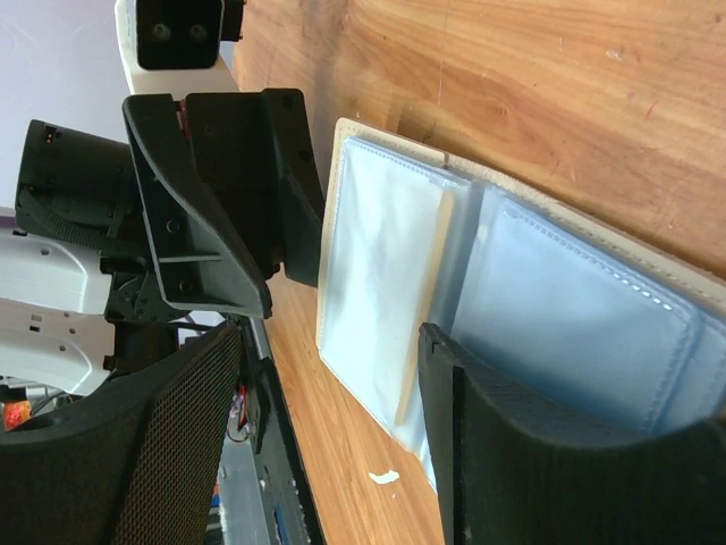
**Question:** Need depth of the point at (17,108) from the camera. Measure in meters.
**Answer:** 0.585m.

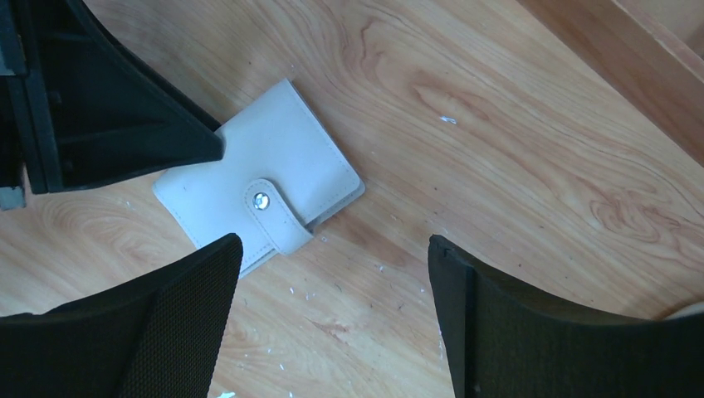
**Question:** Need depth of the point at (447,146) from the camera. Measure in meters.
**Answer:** 0.210m.

